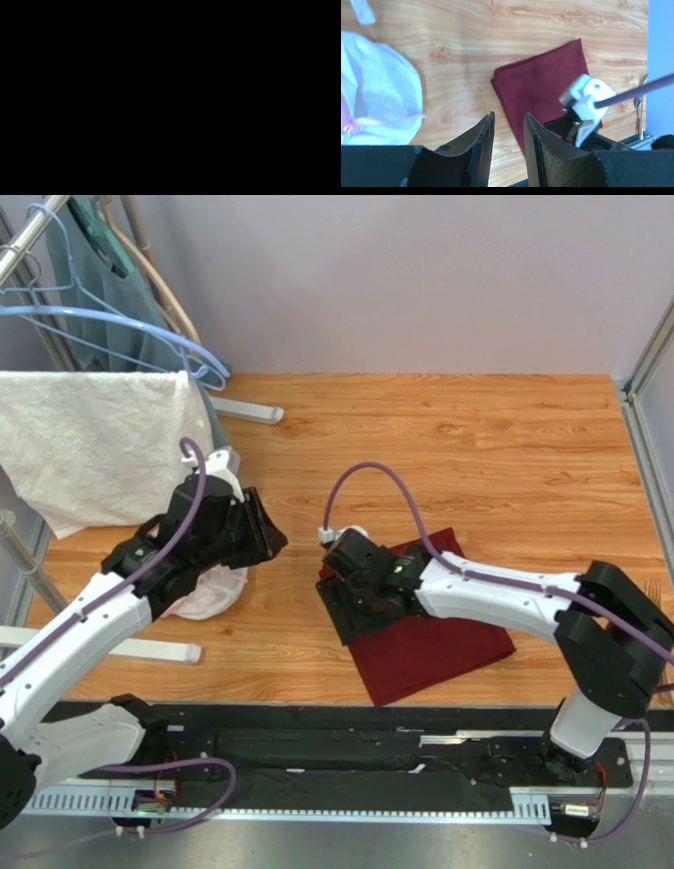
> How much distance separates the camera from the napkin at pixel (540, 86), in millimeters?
377
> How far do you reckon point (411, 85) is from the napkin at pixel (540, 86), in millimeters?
254
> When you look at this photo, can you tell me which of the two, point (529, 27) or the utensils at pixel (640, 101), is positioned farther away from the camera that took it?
utensils at pixel (640, 101)
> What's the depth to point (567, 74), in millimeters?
415
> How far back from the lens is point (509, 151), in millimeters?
350
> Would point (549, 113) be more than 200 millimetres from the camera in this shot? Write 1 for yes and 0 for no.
1
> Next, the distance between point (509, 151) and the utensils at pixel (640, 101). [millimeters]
525
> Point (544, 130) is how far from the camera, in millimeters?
101
